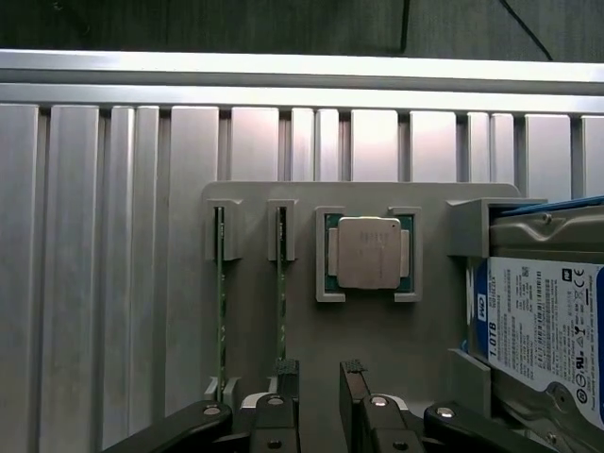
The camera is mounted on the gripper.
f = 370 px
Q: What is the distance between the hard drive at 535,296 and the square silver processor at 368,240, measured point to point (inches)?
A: 3.5 in.
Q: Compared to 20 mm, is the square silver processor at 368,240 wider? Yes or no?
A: Yes.
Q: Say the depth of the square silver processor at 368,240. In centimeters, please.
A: 22.3 cm.
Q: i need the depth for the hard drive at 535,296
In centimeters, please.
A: 16.6 cm.
